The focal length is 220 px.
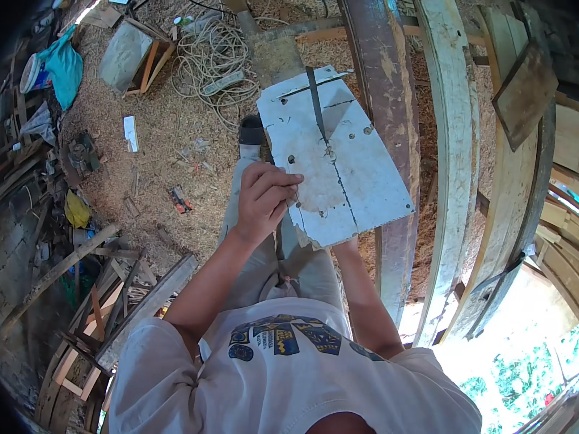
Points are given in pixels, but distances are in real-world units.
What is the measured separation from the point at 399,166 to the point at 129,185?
151.0cm

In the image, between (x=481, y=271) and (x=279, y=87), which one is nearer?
(x=279, y=87)

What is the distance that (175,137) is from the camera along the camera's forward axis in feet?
3.381

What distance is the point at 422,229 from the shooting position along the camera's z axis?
1.029 meters

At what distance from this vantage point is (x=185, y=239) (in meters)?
1.419

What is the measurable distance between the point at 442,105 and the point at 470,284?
825mm

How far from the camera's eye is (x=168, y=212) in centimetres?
131.0

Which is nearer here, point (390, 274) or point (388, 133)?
point (388, 133)

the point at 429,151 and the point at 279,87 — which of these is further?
the point at 429,151

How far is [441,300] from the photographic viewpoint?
0.776 metres

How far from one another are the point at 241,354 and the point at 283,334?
64 mm

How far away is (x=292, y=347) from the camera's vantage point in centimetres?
23.7

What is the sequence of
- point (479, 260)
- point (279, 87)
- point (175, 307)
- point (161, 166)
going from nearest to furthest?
1. point (175, 307)
2. point (279, 87)
3. point (479, 260)
4. point (161, 166)

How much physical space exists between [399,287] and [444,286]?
24.5cm

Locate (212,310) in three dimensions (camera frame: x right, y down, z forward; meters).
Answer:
(-0.141, 0.167, 0.360)

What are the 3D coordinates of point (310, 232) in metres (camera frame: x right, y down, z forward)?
(0.031, 0.023, 0.326)

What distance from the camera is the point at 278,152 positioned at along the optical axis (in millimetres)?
370

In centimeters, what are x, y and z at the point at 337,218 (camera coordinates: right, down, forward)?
(7.0, 0.2, 32.0)

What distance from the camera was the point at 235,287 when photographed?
1.570ft

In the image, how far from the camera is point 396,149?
1.480 ft

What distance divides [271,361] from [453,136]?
624 millimetres

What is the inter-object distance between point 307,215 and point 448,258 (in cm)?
64.4

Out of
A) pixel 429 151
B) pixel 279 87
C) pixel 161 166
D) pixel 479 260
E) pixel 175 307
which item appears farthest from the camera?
pixel 161 166
